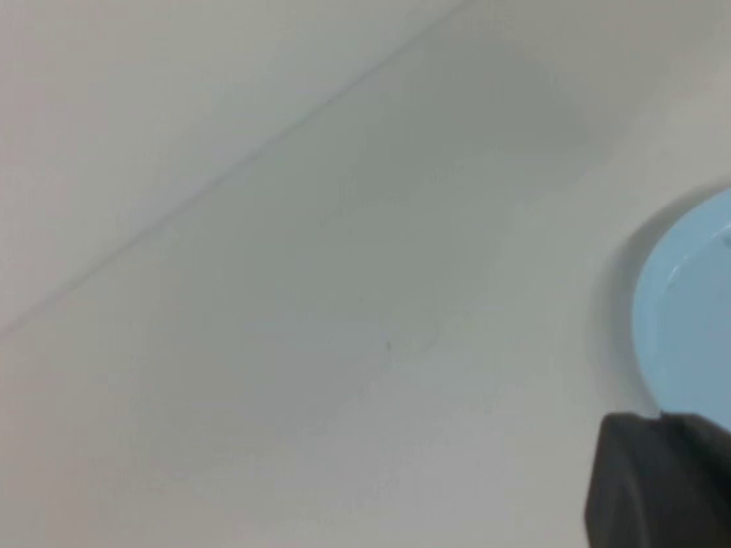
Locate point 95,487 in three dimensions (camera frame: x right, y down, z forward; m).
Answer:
(-0.159, 0.126, 0.470)

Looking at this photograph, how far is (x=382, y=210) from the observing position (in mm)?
517

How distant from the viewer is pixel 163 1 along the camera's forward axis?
456 millimetres

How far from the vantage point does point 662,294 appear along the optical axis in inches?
16.54

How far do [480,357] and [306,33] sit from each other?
24.5 cm

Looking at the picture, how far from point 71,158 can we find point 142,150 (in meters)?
0.04

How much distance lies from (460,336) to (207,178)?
0.22 metres

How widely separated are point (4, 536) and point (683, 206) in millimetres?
437

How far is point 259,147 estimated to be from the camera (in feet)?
1.85

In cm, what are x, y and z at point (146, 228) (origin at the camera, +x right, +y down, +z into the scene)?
(-15.2, -3.2, 55.3)

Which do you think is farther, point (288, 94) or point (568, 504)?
point (288, 94)

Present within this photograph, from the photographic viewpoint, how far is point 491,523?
1.275 ft

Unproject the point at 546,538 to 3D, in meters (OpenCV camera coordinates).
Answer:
(0.085, 0.125, 0.377)

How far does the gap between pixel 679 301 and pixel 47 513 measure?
0.38 meters

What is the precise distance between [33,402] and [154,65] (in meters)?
0.23

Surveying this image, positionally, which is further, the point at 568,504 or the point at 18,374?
the point at 18,374

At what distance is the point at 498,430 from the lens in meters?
0.41

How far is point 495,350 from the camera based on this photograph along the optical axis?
438 millimetres

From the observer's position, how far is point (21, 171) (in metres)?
0.47

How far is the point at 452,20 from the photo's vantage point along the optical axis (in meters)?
0.59
